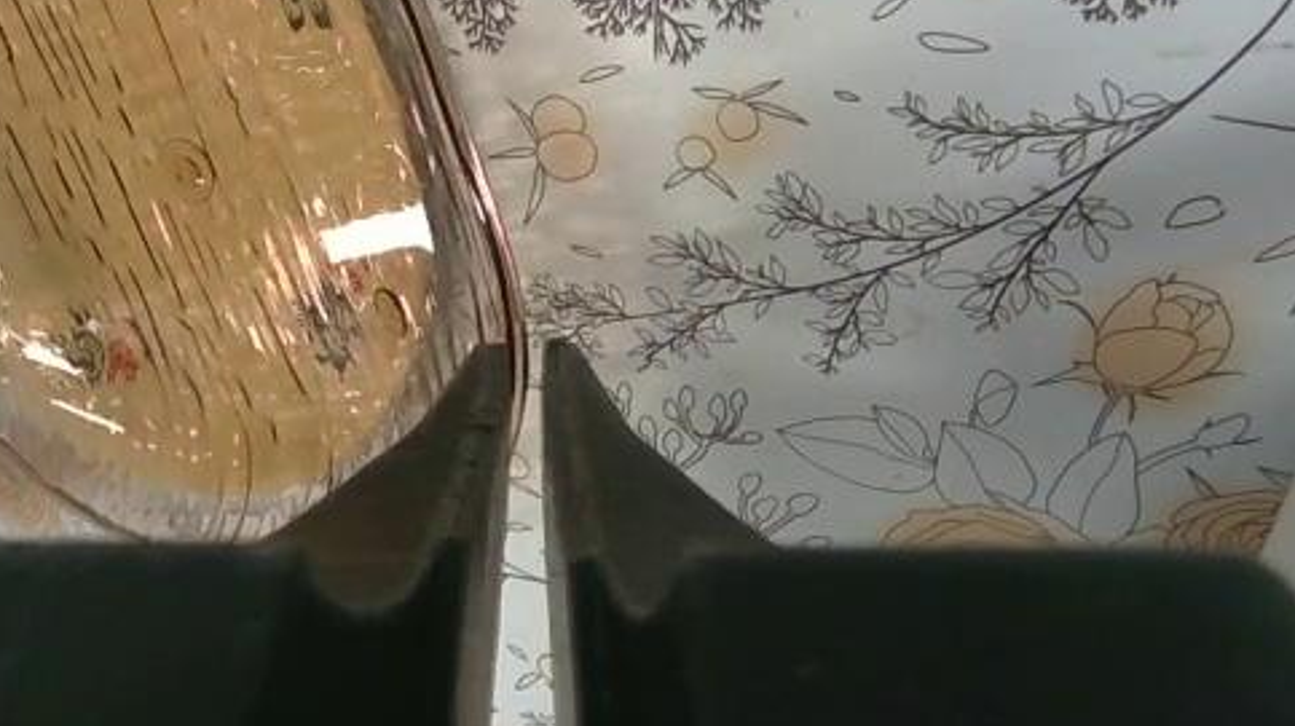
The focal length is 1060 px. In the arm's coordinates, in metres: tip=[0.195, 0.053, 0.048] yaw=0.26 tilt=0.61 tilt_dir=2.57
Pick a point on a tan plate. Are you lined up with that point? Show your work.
Tan plate: at (138, 127)
Where the gripper would land if it went straight down: (623, 259)
Offset right in the picture ≈ -0.094 m
Offset up in the picture ≈ 0.014 m
Picture right, in the arm's axes = (cos(yaw), sin(yaw)) = (cos(0.26), sin(0.26)) = (0.966, 0.257)
Picture up, in the arm's axes = (-sin(yaw), cos(yaw)) = (-0.257, 0.966)
Move = offset right × picture right + offset up × picture up = -0.094 × (0.966, 0.257) + 0.014 × (-0.257, 0.966) = (-0.094, -0.011) m
Goal = tip + move = (0.195, 0.053) + (-0.094, -0.011) = (0.101, 0.042) m
Distance to move = √((-0.094)² + (-0.011)²) = 0.095 m
Lined up (within 0.02 m)? 0.095 ≥ 0.02, so no
